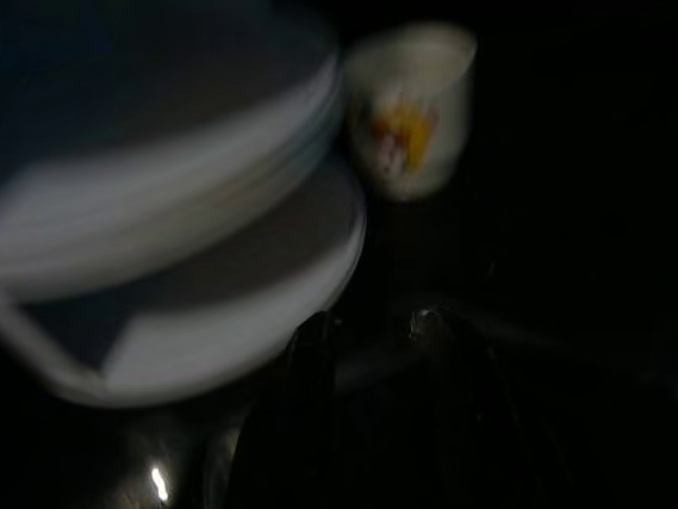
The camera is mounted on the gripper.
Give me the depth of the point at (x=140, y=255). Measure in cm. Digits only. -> 18.4
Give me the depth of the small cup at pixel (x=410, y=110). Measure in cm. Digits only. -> 31.7
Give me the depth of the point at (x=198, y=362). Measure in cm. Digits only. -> 25.0
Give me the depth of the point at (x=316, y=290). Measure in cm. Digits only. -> 27.1
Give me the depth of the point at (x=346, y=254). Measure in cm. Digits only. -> 28.7
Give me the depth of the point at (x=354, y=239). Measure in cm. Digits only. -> 29.4
